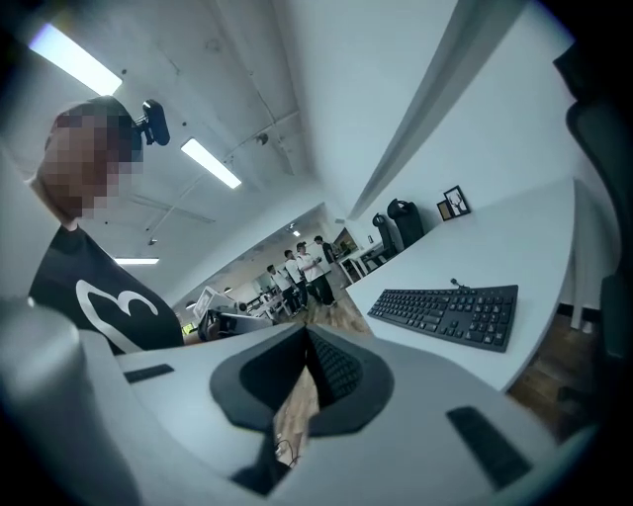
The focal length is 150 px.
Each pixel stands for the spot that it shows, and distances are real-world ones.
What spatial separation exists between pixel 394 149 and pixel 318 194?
256.7 cm

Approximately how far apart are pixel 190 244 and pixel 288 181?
119.65 inches

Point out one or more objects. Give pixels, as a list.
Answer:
- keyboard [449, 313]

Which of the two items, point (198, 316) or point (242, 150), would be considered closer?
point (198, 316)

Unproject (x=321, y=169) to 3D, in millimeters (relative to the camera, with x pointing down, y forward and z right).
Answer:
(-1566, 2630, 138)

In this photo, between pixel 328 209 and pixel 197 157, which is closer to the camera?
pixel 197 157

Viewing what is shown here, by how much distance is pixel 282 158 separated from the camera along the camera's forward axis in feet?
9.181

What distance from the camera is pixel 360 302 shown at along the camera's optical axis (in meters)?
0.644

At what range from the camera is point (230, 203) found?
321.0cm

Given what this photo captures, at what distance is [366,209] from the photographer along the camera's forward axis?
232.5 cm

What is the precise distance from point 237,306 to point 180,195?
3027 mm

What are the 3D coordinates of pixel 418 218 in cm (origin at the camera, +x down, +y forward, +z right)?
(-27.0, 107.2, 85.8)

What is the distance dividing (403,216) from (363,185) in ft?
2.059

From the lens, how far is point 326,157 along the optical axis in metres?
2.060

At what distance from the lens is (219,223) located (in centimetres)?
333.6

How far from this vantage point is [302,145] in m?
2.532

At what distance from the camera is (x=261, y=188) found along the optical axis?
326.0cm

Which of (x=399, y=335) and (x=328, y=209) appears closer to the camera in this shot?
(x=399, y=335)
